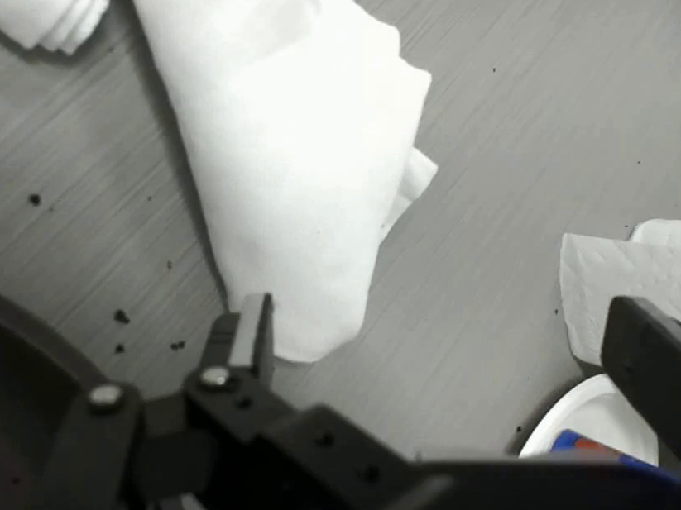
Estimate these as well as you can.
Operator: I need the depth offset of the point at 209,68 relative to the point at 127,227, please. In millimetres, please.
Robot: -35 millimeters
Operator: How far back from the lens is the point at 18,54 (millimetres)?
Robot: 207 millimeters
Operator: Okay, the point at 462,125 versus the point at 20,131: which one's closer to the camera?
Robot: the point at 20,131
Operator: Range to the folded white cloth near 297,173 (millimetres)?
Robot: 226 millimeters
